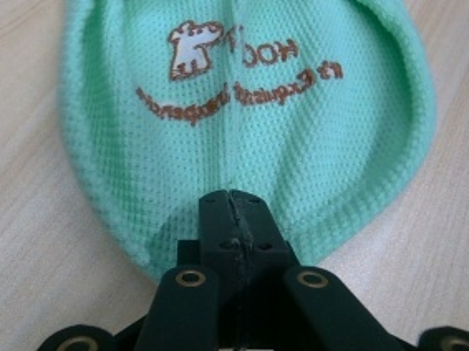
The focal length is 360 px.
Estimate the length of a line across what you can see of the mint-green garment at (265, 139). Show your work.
Physical size ≈ 12.8 cm
Endpoints: (65, 139), (430, 139)
Size in pixels = 430 − 65 = 365 px
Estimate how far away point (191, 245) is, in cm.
8.4
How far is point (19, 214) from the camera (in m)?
0.111
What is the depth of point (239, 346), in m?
0.079
